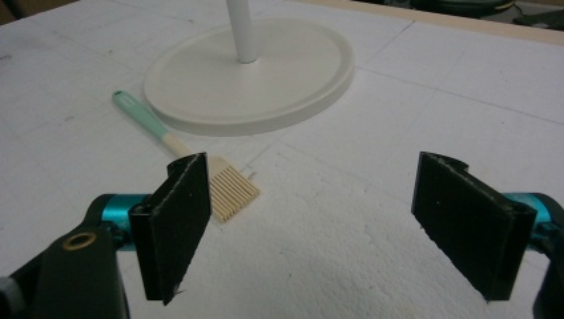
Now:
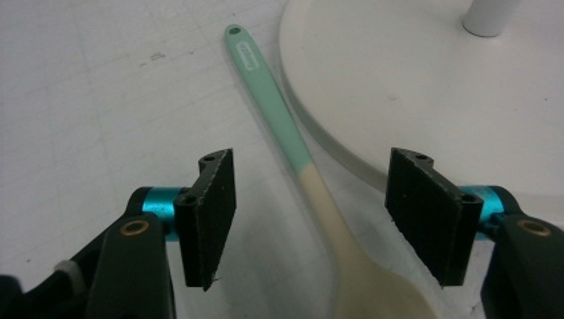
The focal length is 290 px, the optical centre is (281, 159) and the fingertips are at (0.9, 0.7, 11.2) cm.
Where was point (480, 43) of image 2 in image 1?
[247, 65]
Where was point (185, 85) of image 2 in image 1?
[92, 126]
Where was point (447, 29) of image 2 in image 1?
[231, 64]
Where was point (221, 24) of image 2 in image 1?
[109, 93]
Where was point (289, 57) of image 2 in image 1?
[151, 95]
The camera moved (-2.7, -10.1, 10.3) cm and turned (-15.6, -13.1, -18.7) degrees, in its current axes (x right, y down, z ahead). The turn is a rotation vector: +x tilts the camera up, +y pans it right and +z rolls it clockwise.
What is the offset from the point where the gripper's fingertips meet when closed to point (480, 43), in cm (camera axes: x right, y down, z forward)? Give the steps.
Same point in image 1: (247, 65)
Lens distortion: small
With the camera's turn undone = (247, 65) rotated by (15.6, 13.1, 18.7) degrees = (364, -30)
Parallax in x = 364 - 480 = -116 px
Pixels from centre = 364 - 281 = 83 px
Depth = (focal length · move right - pixels from centre · move ahead) / parallax = (290 · (-2.7) - 83 · 10.3) / (-116) = (-783 - 854.9) / (-116) = -1637.9 / (-116) = 14.1 cm
Right of the camera = (x - centre x) · depth / focal length = (480 - 281) · 14.1 / 290 = 9.7 cm
Down from the camera = (y - centre y) · depth / focal length = (43 - 159) · 14.1 / 290 = -5.6 cm
From the fingertips = (right, down, depth) - fingertips = (9.7, -5.6, 14.1) - (0.9, 0.7, 11.2) = (8.8, -6.3, 2.9) cm
Would the fingertips close on that exact spot? no
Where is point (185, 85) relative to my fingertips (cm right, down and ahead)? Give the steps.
Same point in image 1: (92, 126)
Lens distortion: small
With the camera's turn undone = (92, 126) rotated by (15.6, 13.1, 18.7) degrees = (194, 2)
Parallax in y = 2 - 85 = -83 px
Pixels from centre = 2 - 159 = -157 px
Depth = (focal length · move down - pixels from centre · move ahead) / parallax = (290 · (-10.1) - (-157) · 10.3) / (-83) = (-2929 - (-1617.1)) / (-83) = -1311.9 / (-83) = 15.8 cm
Right of the camera = (x - centre x) · depth / focal length = (185 - 281) · 15.8 / 290 = -5.2 cm
Down from the camera = (y - centre y) · depth / focal length = (85 - 159) · 15.8 / 290 = -4.0 cm
From the fingertips = (right, down, depth) - fingertips = (-5.2, -4.0, 15.8) - (0.9, 0.7, 11.2) = (-6.1, -4.7, 4.6) cm
Would the fingertips close on that exact spot? no
